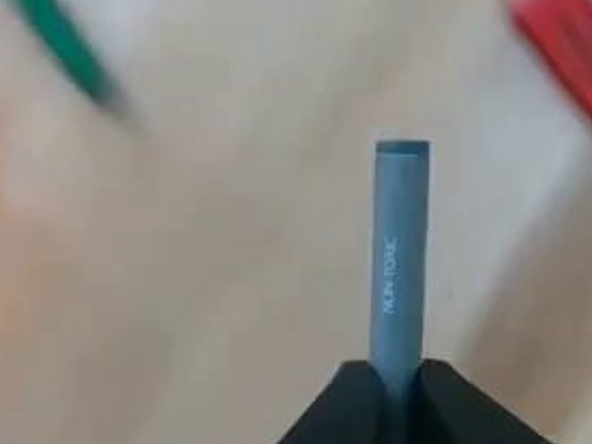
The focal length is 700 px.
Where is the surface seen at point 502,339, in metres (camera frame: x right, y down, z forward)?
(0.063, 0.036, 0.206)

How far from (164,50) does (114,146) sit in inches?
1.32

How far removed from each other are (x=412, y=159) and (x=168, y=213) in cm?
13.5

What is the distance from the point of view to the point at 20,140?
0.222 metres

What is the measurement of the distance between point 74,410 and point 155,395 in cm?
2.5

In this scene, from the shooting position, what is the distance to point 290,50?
22.0 cm

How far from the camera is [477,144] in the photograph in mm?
214

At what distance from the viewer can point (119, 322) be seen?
0.214m

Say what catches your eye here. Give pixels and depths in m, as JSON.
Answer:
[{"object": "grey-blue stick", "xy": [397, 260], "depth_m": 0.095}]

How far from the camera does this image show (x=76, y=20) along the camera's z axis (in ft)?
0.739

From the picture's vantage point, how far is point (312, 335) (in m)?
0.210

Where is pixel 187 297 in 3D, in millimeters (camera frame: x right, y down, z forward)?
(-33, 23, 214)

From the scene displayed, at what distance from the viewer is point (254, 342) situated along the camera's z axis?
211 mm

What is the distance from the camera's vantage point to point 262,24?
222mm

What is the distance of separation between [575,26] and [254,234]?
11.8 centimetres
